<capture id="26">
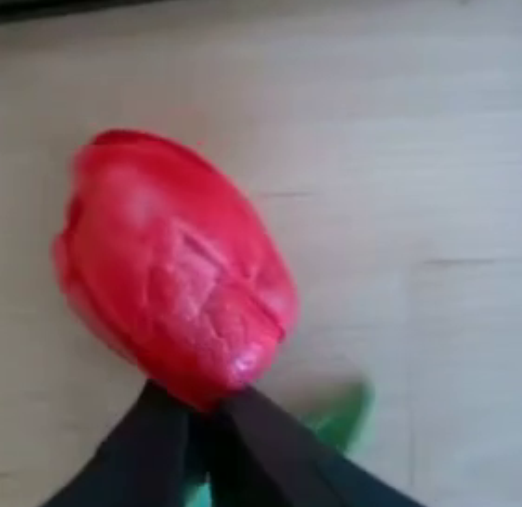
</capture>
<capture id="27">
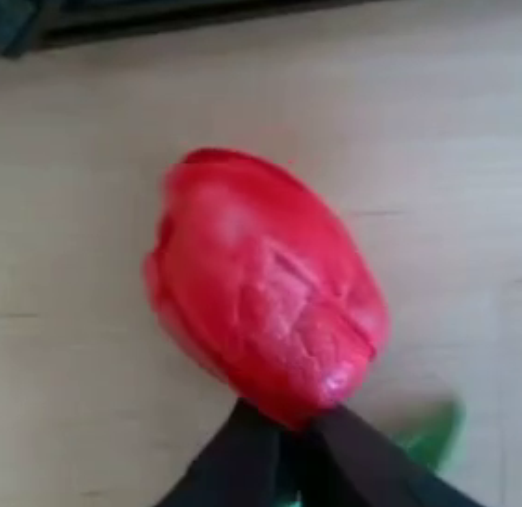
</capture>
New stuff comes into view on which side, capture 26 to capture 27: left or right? left
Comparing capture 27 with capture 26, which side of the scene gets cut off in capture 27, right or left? right
